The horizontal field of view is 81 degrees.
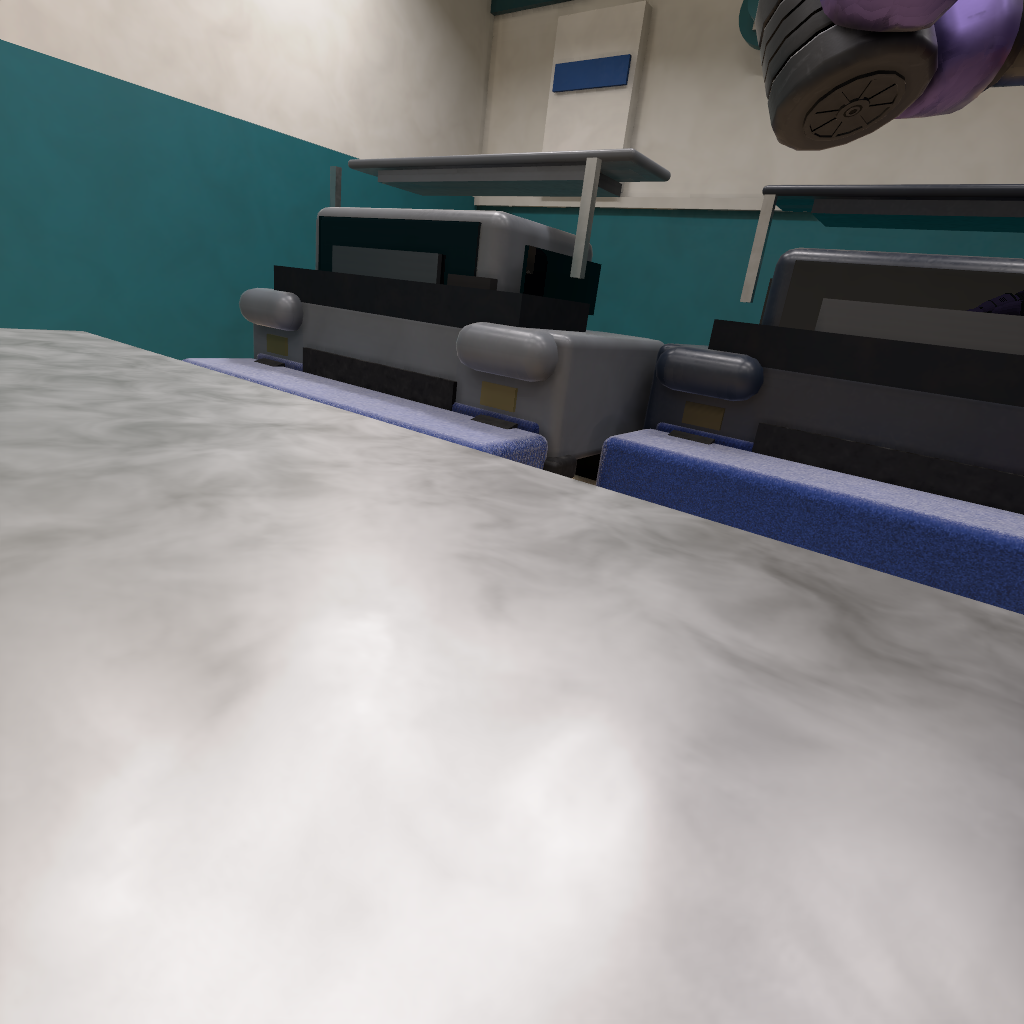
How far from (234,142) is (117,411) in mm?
4617

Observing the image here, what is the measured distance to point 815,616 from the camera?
0.821 feet

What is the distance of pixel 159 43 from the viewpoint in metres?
3.558

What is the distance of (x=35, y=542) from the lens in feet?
0.753

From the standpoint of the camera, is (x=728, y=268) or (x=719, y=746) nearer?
(x=719, y=746)

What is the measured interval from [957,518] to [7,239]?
4648 millimetres

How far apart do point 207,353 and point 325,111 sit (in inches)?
79.51

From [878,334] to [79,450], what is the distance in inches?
107.57

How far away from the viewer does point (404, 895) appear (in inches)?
4.46

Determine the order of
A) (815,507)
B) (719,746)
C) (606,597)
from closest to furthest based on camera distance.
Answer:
(719,746)
(606,597)
(815,507)

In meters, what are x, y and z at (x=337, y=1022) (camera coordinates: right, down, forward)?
(-0.027, 0.079, 0.093)

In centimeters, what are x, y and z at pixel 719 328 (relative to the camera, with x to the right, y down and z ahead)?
(91.5, -81.0, 265.4)

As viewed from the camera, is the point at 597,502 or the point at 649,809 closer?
the point at 649,809

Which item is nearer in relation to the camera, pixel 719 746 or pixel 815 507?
pixel 719 746

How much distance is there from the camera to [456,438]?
7.270ft

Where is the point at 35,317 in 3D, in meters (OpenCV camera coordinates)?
(-2.742, -1.119, 3.462)

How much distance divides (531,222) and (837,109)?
247.1 cm

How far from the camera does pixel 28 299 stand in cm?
341.4

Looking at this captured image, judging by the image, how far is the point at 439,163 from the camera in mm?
3197

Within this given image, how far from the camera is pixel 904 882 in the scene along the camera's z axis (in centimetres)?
13.0

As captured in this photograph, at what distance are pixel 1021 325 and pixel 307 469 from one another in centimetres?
268.4

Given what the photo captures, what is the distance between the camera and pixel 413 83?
501.5 centimetres

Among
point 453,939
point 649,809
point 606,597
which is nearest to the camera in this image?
point 453,939
